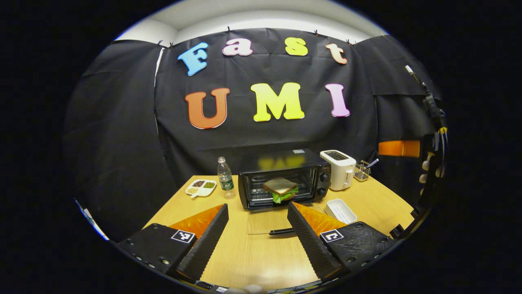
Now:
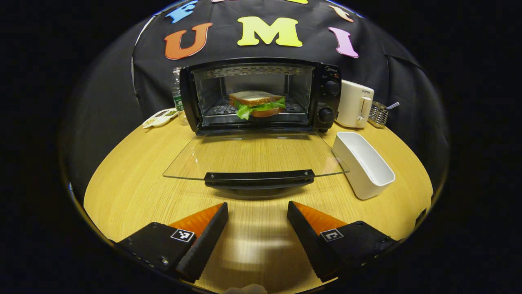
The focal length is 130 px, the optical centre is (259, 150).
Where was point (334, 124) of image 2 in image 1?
[328, 190]
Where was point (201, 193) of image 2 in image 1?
[263, 242]
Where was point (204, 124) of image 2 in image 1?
[251, 204]
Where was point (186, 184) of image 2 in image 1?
[252, 239]
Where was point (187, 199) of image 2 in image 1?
[256, 245]
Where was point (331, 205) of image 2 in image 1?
hidden
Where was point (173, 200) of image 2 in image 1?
[248, 247]
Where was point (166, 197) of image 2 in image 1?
[242, 246]
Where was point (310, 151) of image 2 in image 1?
hidden
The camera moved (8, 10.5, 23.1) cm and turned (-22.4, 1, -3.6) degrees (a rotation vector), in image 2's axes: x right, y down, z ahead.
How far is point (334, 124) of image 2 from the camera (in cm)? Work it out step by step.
Same point in image 1: (328, 190)
Lens distortion: too large to triangulate
Estimated depth ≈ 34.3 cm
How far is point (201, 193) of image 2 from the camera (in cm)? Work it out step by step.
Same point in image 1: (263, 242)
Lens distortion: too large to triangulate
Estimated depth ≈ 17.6 cm
